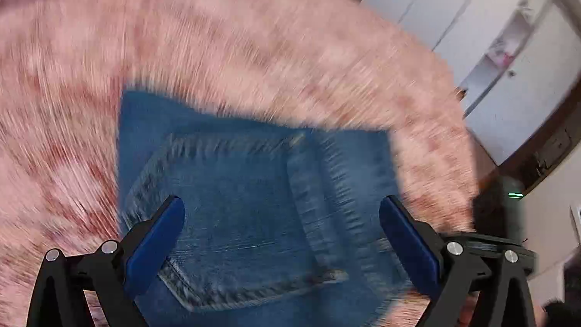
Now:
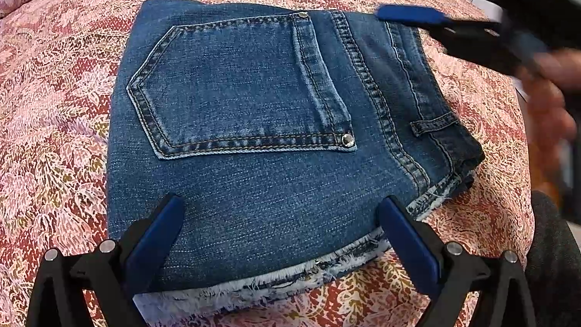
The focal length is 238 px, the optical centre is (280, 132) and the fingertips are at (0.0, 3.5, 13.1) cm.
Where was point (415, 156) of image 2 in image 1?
[379, 274]
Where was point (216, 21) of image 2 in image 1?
[215, 140]
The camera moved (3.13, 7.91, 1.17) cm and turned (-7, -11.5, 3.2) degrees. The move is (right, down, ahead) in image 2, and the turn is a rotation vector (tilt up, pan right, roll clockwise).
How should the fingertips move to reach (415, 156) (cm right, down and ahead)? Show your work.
In image 1: (379, 274)
Lens distortion: too large to triangulate
Depth ≈ 14.0 cm
Right of the camera ≈ 9.0 cm
Down from the camera ≈ 1.6 cm
From the fingertips = (right, down, depth) - fingertips = (9.0, 1.6, 14.0) - (0.0, 3.5, 13.1) = (9.0, -1.9, 0.9) cm
Between the fingers? no
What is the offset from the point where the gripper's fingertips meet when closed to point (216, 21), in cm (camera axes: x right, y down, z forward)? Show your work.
In image 1: (215, 140)
Lens distortion: too large to triangulate
Depth ≈ 17.0 cm
Right of the camera ≈ -5.1 cm
Down from the camera ≈ -8.9 cm
From the fingertips = (right, down, depth) - fingertips = (-5.1, -8.9, 17.0) - (0.0, 3.5, 13.1) = (-5.1, -12.4, 3.9) cm
Between the fingers? no
